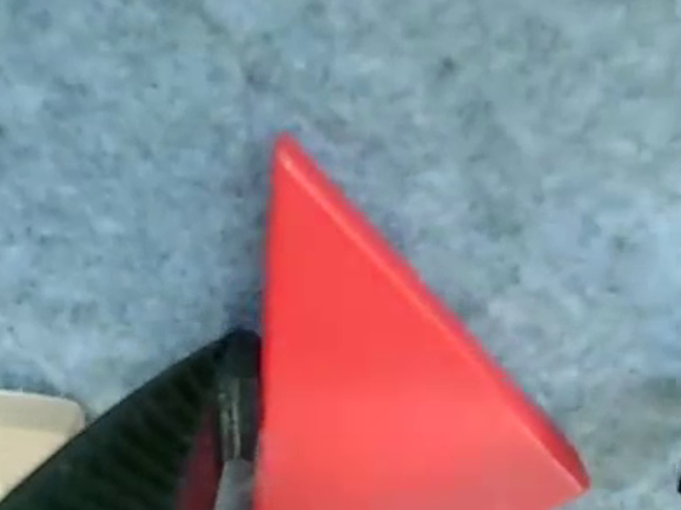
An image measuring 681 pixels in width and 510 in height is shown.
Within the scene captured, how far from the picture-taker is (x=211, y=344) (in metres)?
0.112

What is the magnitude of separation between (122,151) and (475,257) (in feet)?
0.164

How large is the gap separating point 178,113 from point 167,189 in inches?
0.43

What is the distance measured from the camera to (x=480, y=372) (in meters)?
0.106

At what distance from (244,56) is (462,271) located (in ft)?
0.139

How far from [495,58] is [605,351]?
0.154 ft

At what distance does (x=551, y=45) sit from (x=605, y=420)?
0.192 ft

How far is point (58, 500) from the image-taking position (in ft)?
0.286

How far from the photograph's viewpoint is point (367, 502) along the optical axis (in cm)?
11.5

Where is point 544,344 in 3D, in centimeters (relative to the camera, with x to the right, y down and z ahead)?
(3.0, 1.3, 11.6)

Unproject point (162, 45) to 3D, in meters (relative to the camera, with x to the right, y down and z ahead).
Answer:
(-0.022, -0.026, 0.096)

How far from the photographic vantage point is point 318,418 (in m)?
0.110

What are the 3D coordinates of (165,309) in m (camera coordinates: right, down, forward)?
(-0.025, 0.008, 0.113)

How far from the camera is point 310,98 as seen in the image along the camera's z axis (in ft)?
0.325

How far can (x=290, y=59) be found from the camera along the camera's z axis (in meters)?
0.097

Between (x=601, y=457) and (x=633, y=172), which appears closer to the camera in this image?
(x=633, y=172)

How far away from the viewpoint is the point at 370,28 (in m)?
0.095

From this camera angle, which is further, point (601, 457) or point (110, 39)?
point (601, 457)

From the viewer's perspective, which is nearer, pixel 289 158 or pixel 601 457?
pixel 289 158

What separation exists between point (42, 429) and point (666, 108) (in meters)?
0.095

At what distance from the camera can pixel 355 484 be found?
0.114 meters
